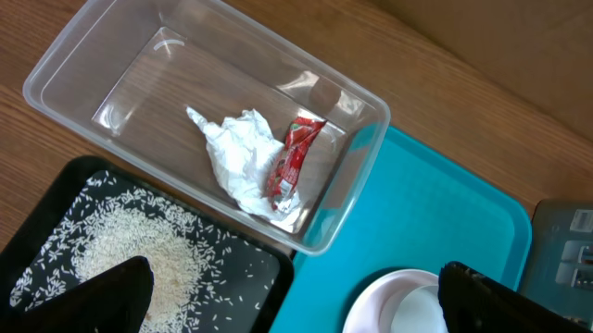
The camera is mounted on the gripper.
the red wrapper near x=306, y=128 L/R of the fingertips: Right.
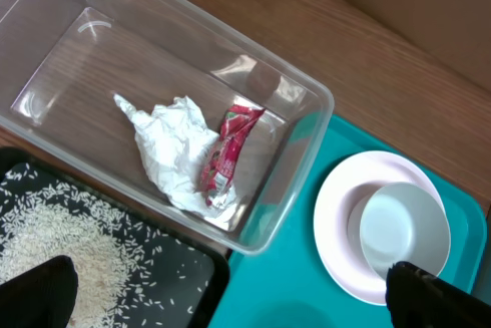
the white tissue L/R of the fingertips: Left.
